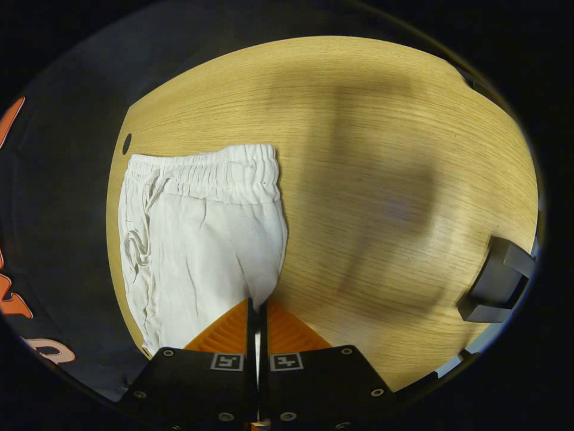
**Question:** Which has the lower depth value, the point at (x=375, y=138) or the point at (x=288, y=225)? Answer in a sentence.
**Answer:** The point at (x=375, y=138) is in front.

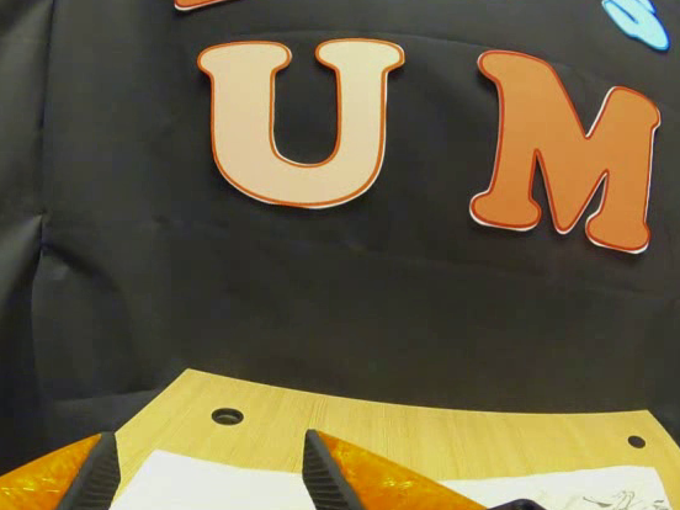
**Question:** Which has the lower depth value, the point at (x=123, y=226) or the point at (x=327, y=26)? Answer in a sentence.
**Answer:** The point at (x=327, y=26) is in front.

